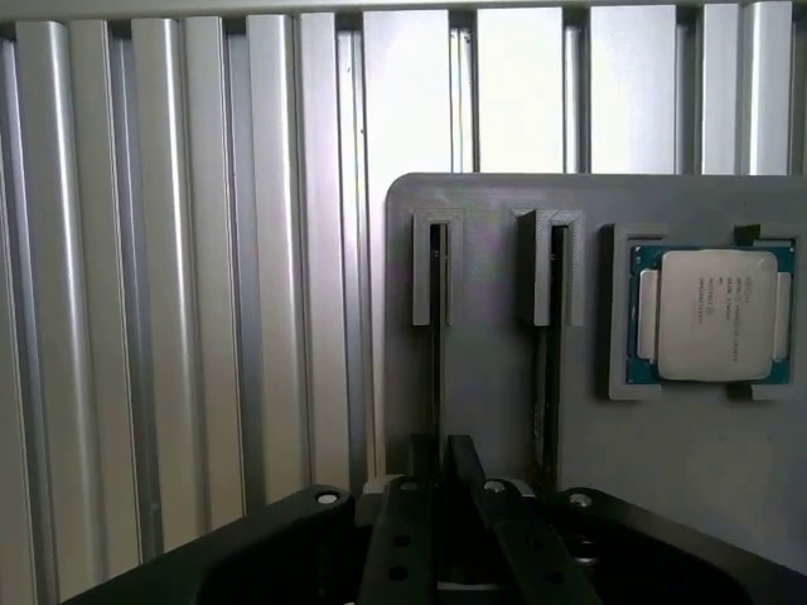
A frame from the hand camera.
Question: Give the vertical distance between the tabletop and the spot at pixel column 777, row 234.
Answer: 20 mm

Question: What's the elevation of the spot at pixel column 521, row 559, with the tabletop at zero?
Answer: 103 mm

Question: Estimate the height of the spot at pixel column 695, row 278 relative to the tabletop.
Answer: 23 mm

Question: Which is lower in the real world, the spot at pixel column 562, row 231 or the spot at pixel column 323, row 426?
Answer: The spot at pixel column 323, row 426

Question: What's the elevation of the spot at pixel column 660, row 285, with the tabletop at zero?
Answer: 23 mm

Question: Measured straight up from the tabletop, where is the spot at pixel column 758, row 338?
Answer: 23 mm

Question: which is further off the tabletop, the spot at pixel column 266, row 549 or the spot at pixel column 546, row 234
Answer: The spot at pixel column 266, row 549

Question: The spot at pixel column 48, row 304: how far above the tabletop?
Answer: 0 mm

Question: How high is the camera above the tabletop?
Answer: 180 mm

